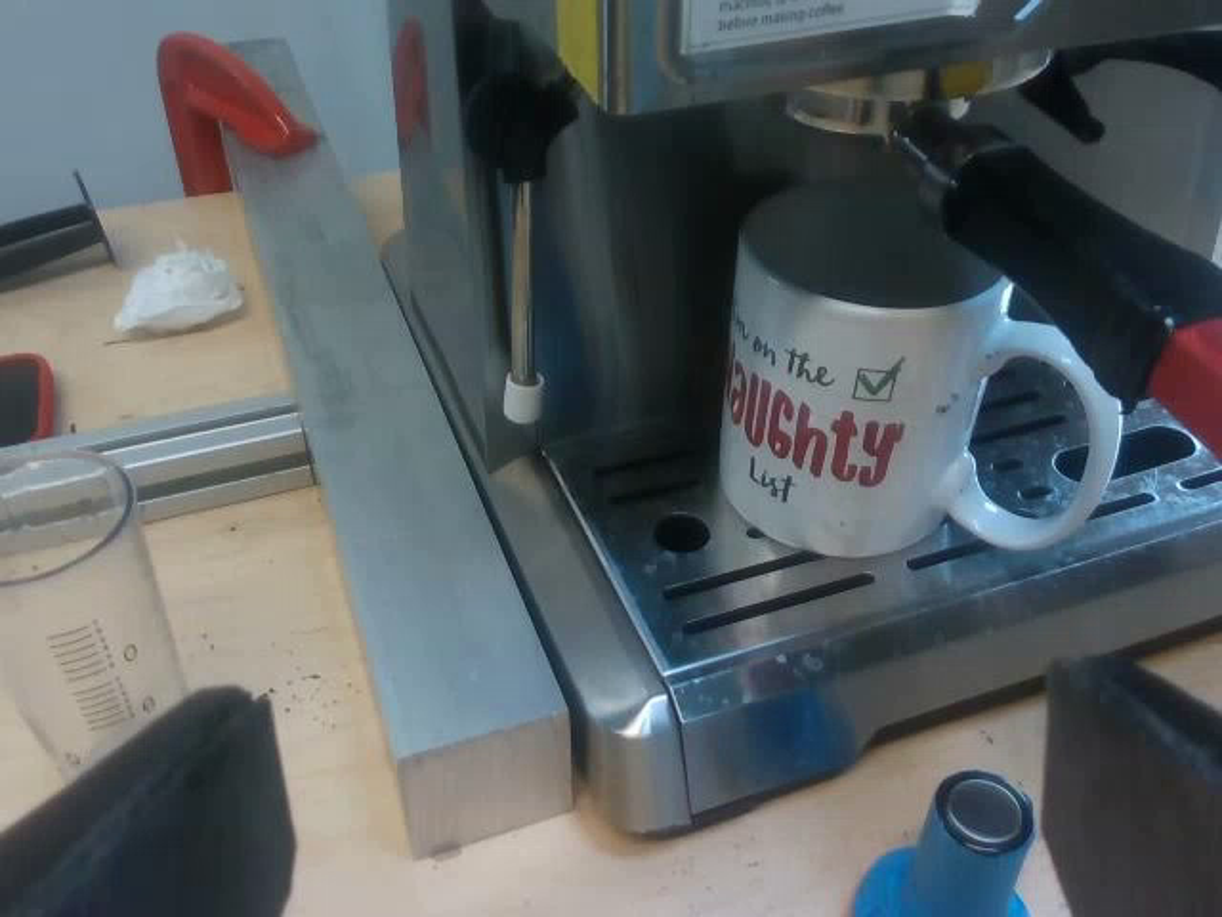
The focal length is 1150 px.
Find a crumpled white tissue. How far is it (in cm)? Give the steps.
Position in the image: (182, 291)
Endpoints: (120, 310), (230, 273)
Size in the image = sqrt((230 - 120)^2 + (310 - 273)^2) = 116 px
Real size ≈ 5.3 cm
Distance = focal length * real size / size in the image = 1150 * 5.3 / 116 = 52.5 cm
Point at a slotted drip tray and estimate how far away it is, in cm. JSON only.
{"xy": [804, 593], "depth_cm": 35.8}
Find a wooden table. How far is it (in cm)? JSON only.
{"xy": [115, 363], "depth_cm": 53.4}
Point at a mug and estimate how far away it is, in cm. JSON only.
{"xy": [860, 402], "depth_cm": 33.1}
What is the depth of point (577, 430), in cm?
41.1
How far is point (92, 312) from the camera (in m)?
0.566
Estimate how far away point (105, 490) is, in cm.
31.6
